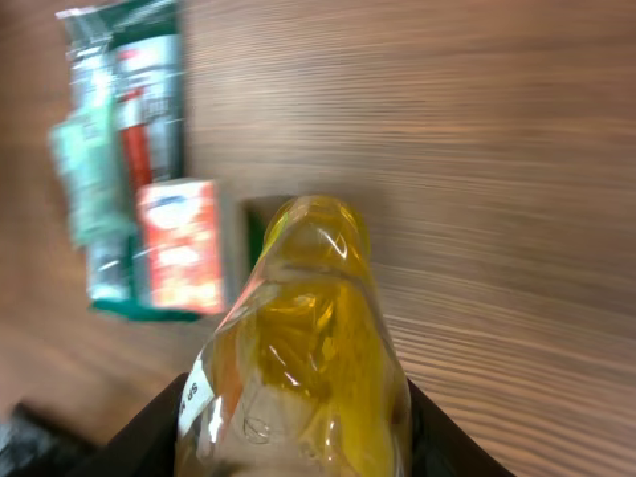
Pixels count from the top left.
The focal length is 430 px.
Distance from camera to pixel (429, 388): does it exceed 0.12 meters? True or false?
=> true
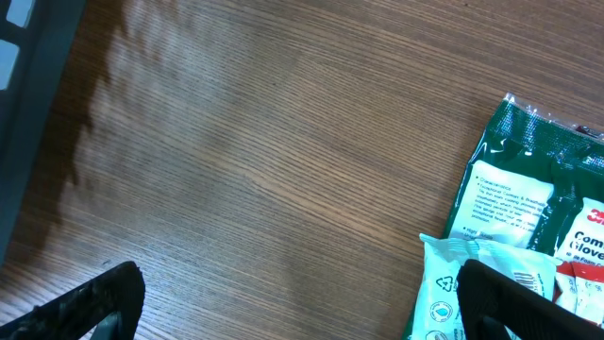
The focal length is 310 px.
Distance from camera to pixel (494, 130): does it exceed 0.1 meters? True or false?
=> true
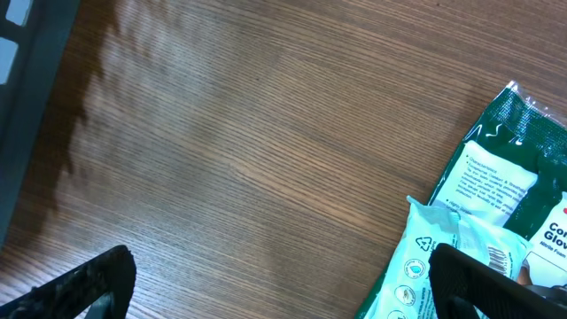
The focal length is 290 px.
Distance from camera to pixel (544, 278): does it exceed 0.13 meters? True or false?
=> true
